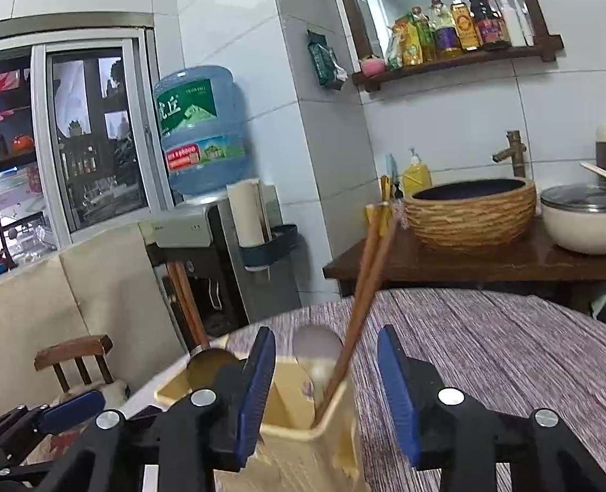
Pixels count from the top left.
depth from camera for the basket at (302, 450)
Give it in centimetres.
~16.2 centimetres
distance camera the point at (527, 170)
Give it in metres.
~0.888 metres
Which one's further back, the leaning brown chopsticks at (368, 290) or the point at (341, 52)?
the point at (341, 52)
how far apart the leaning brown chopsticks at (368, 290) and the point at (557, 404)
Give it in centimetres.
~28.6 centimetres
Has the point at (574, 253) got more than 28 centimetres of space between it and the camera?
yes
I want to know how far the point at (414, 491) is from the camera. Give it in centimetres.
~22.6 centimetres
